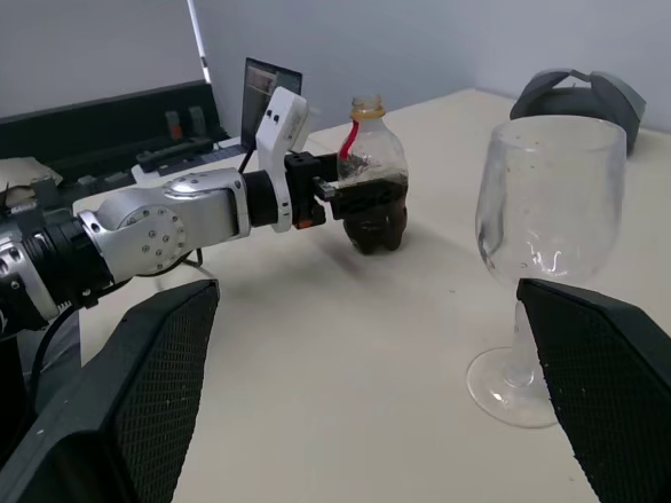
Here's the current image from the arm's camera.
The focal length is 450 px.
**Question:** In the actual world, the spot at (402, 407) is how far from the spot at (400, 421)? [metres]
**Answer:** 0.011 m

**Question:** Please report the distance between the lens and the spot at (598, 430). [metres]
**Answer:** 0.076 m

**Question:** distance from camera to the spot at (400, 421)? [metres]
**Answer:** 0.309 m

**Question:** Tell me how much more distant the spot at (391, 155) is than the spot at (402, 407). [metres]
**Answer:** 0.106 m

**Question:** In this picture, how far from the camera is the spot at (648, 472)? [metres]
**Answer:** 0.065 m

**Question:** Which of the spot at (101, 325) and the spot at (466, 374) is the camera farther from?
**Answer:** the spot at (101, 325)

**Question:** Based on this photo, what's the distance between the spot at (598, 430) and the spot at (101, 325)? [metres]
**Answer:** 0.446 m

